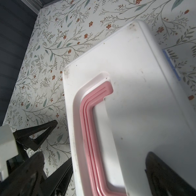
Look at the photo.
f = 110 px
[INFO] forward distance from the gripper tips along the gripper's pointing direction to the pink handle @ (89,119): 5.2 centimetres
